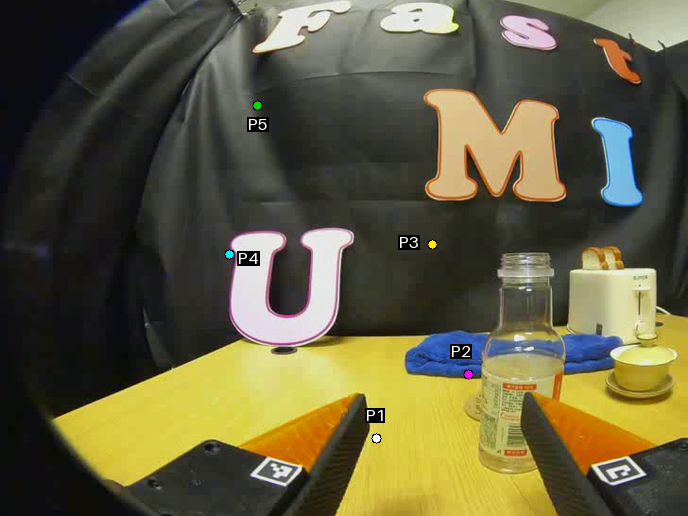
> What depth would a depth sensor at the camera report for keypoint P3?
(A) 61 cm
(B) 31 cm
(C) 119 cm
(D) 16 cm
(A)
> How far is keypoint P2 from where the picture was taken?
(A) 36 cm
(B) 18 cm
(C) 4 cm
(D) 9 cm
(A)
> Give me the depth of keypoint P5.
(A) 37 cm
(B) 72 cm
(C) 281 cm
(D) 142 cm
(B)
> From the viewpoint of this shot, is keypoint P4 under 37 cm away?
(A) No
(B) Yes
(A)
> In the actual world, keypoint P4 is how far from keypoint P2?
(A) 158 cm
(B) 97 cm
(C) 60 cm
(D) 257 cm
(C)
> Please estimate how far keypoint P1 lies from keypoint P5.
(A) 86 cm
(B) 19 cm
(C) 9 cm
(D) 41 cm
(A)
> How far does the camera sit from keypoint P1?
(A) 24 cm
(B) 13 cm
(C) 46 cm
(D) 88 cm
(A)
